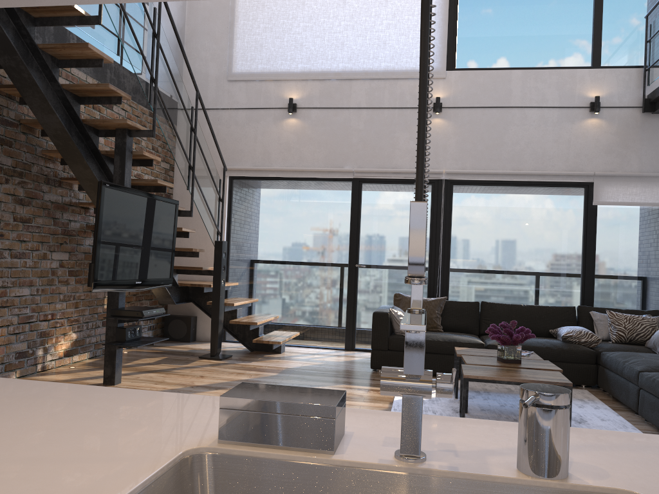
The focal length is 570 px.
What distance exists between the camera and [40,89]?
3847mm

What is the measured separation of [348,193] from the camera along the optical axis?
6.81 metres

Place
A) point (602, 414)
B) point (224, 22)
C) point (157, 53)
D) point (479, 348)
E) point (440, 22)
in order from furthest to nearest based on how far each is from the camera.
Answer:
point (224, 22) → point (440, 22) → point (479, 348) → point (157, 53) → point (602, 414)

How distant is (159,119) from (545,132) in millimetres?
4187

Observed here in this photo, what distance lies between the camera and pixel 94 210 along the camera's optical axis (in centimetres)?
540

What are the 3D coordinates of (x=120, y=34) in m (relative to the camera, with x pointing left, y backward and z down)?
(1.47, -4.01, -1.56)

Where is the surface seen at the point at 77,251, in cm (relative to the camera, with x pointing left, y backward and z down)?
(231, -522, -4)

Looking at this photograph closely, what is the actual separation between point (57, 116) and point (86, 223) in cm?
151

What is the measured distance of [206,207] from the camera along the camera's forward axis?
5.68m

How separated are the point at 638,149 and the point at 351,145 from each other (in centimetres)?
315

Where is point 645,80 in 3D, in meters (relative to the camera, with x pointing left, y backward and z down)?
(-3.40, -6.15, -1.89)

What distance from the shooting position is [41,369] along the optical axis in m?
4.80

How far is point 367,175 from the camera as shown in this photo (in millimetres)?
6693

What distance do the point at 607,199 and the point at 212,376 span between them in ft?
15.0

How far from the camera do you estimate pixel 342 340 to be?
6.78 m

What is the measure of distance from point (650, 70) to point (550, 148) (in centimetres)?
128

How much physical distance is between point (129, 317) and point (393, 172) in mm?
3539

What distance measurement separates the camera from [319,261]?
6.85 m

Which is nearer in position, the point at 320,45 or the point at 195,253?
the point at 195,253

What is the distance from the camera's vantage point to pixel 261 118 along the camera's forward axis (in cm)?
694

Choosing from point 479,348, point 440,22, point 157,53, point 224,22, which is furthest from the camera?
point 224,22

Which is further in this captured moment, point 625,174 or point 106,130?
point 625,174
